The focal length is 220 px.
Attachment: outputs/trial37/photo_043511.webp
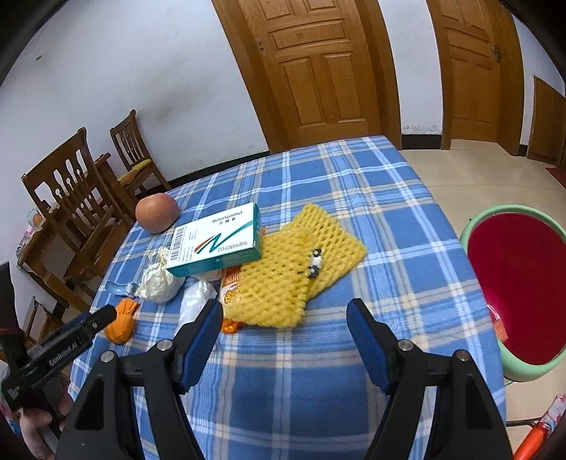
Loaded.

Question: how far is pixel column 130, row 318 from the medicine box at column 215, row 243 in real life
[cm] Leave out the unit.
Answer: 16.0

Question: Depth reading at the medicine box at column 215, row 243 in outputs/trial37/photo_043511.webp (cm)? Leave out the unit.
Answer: 16.9

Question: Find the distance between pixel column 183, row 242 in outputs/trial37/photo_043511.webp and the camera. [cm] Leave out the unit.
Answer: 18.3

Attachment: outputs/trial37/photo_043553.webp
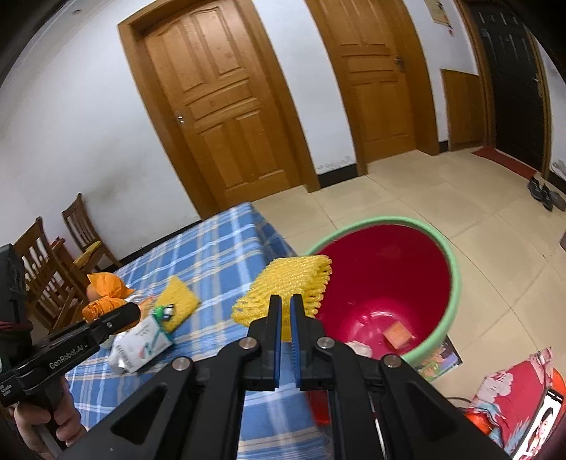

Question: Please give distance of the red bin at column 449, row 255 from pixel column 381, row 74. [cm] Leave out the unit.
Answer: 200.7

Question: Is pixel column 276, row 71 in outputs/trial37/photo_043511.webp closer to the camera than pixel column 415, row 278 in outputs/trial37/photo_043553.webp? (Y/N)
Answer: N

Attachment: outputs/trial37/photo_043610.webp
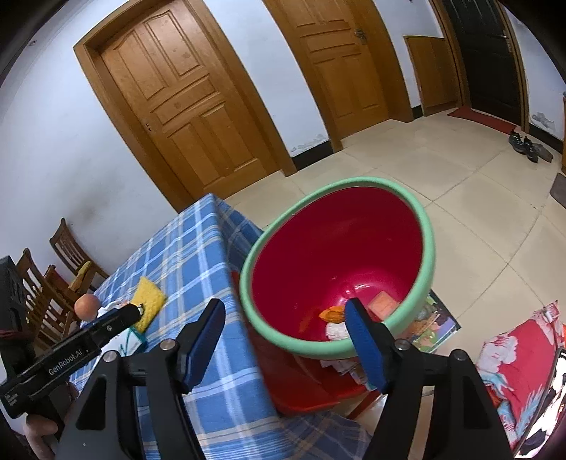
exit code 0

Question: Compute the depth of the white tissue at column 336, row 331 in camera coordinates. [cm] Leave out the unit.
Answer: 38.1

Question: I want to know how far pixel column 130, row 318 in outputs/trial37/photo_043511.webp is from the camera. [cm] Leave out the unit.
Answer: 20.3

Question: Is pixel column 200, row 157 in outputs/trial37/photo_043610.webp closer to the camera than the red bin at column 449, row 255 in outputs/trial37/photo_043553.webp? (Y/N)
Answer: N

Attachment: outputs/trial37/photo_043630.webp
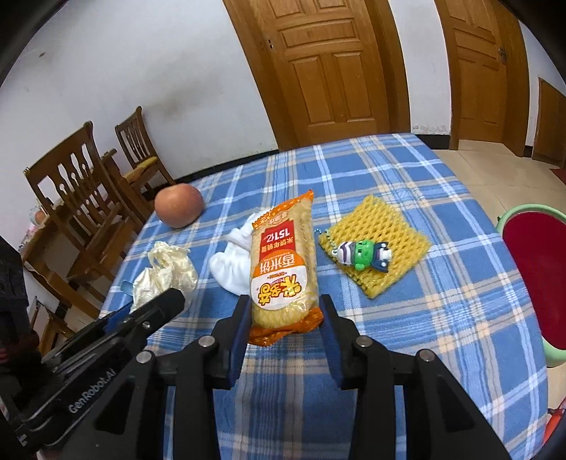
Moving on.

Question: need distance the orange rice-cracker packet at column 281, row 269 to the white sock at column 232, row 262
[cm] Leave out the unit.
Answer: 7.6

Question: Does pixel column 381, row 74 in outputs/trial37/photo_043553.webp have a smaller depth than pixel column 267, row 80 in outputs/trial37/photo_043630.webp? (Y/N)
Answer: N

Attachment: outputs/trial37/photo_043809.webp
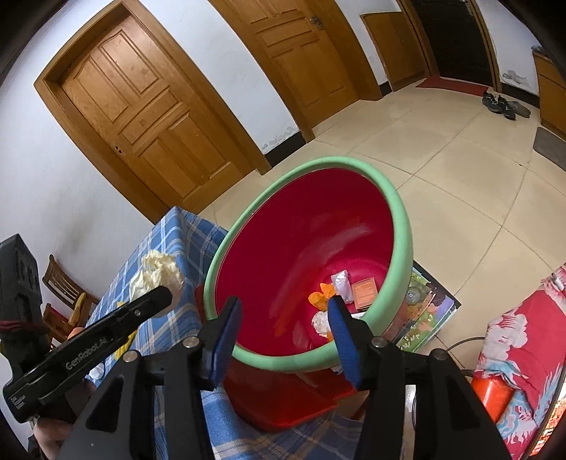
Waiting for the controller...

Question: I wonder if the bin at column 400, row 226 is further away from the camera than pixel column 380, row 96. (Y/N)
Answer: N

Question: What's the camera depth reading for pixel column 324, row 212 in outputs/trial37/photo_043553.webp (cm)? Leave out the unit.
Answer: 141.7

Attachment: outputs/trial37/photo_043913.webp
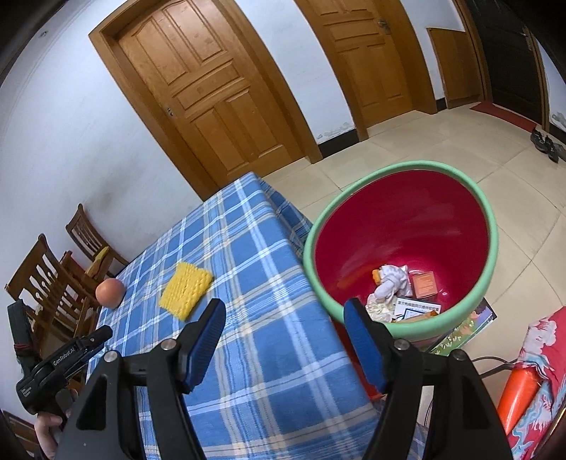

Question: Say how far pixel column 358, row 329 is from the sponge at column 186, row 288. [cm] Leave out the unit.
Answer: 24.1

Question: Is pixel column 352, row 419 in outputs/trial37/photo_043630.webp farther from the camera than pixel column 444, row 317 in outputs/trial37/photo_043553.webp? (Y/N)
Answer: N

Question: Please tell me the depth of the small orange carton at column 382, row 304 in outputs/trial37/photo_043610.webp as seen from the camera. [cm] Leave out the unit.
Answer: 36.5

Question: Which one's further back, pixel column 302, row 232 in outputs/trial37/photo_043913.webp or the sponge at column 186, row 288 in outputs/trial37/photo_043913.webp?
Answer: pixel column 302, row 232 in outputs/trial37/photo_043913.webp

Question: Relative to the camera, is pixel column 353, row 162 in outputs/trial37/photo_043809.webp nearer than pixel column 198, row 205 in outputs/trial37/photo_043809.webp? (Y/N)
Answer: Y

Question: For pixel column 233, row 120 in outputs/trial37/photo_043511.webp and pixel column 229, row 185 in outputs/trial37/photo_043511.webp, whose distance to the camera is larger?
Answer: pixel column 233, row 120 in outputs/trial37/photo_043511.webp

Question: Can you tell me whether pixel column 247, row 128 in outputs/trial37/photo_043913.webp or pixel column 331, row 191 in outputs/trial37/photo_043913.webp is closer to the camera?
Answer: pixel column 331, row 191 in outputs/trial37/photo_043913.webp

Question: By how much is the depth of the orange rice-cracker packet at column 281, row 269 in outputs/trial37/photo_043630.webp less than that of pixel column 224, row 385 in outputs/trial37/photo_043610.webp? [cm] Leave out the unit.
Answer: 3.8

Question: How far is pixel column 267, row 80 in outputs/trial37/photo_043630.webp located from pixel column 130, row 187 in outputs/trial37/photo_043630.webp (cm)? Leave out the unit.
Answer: 110.3

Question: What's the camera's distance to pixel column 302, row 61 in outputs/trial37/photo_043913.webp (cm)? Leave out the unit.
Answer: 106.9

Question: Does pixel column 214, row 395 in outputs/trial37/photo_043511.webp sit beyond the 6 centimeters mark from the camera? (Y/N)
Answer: Y

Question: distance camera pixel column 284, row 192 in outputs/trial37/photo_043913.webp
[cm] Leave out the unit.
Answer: 149.9

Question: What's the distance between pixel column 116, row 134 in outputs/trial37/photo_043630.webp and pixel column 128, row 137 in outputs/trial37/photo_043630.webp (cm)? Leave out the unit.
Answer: 17.8

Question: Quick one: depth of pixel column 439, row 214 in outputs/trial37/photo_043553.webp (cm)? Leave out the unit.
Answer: 104.1

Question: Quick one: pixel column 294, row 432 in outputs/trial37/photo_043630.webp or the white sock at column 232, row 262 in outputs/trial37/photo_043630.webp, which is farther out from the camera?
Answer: white sock at column 232, row 262 in outputs/trial37/photo_043630.webp

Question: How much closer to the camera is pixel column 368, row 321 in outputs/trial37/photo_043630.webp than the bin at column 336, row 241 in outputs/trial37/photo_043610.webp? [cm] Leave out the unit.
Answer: 23.4

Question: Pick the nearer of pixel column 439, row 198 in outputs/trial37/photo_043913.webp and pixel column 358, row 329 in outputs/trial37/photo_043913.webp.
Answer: pixel column 358, row 329 in outputs/trial37/photo_043913.webp

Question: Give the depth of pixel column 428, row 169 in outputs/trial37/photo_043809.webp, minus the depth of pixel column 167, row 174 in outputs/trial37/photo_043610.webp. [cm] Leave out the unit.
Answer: -62.3

